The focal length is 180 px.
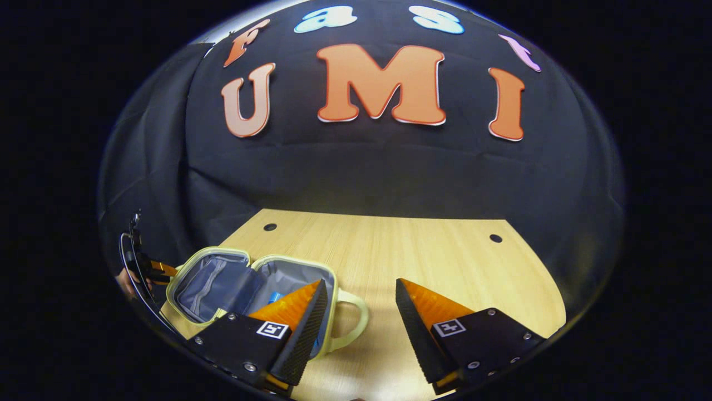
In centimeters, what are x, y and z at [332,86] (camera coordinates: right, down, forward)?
(-7.5, -38.2, 39.3)

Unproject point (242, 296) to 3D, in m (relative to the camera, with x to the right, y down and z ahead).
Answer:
(-0.246, 0.216, 0.267)

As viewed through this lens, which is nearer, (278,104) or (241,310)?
(241,310)

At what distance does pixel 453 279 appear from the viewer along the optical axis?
379 mm

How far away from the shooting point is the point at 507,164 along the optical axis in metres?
0.430

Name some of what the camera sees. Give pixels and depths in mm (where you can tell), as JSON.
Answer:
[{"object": "blue skin care product", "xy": [273, 297]}, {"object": "wooden table", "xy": [423, 256], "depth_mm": 472}, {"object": "small pale-yellow suitcase", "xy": [214, 281]}, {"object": "suitcase handle", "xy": [359, 317]}]

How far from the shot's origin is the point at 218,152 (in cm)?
55.5

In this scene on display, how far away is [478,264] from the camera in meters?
0.411

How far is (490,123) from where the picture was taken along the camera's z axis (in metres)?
0.370

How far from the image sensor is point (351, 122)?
456mm

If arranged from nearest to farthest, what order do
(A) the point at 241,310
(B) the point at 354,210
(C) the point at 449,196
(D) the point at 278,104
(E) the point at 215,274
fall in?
(A) the point at 241,310, (E) the point at 215,274, (D) the point at 278,104, (C) the point at 449,196, (B) the point at 354,210

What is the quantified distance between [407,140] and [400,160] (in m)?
0.071

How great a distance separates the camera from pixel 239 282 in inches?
11.26

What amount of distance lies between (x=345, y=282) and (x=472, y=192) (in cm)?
51.5

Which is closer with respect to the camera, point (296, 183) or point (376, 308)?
point (376, 308)

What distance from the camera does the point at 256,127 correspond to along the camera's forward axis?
484 millimetres

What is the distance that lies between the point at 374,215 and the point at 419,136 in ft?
1.147

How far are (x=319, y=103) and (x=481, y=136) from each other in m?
0.493
